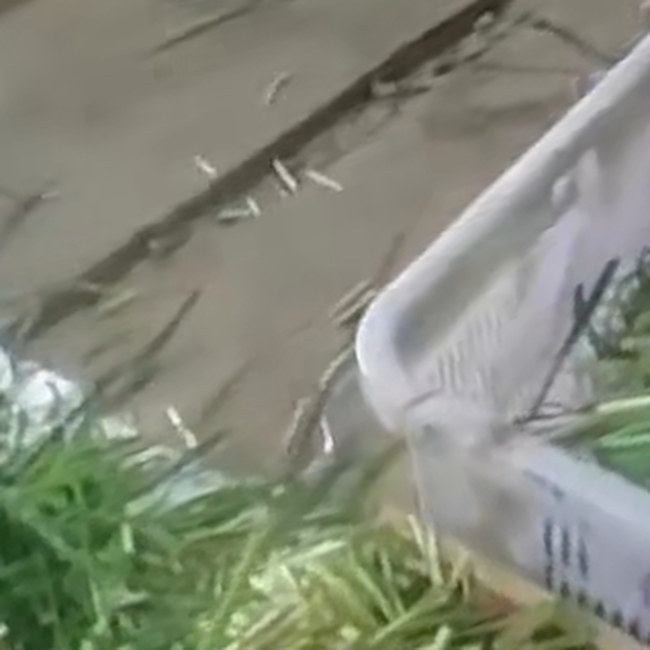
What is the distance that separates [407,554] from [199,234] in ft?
2.72

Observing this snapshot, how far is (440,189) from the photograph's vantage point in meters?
1.54

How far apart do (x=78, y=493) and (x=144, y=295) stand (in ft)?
1.12

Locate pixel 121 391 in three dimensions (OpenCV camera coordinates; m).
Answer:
(-0.188, 0.062, 1.359)

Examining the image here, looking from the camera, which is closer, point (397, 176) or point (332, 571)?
point (332, 571)

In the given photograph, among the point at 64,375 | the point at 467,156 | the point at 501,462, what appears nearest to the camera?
the point at 501,462

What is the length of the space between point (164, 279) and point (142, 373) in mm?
172

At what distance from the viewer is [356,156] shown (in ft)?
5.44

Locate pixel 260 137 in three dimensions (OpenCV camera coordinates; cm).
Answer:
(-7.4, -21.8, 170.3)

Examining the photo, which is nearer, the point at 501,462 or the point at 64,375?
the point at 501,462

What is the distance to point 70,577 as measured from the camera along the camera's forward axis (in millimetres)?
1130

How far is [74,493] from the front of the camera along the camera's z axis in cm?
120.5

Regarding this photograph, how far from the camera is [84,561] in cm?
114.2

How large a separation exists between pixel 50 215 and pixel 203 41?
36.9cm

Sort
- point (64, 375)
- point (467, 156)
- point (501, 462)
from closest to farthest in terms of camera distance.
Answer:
point (501, 462), point (64, 375), point (467, 156)

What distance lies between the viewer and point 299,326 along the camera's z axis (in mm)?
1405

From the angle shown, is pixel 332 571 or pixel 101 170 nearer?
pixel 332 571

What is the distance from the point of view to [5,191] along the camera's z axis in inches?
64.91

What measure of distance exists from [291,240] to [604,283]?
0.55 meters

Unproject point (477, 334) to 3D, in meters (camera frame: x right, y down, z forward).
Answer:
(0.097, 0.006, 0.909)

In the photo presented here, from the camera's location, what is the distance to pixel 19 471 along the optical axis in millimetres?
1255

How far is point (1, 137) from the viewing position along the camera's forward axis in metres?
1.72

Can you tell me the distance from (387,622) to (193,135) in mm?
1034
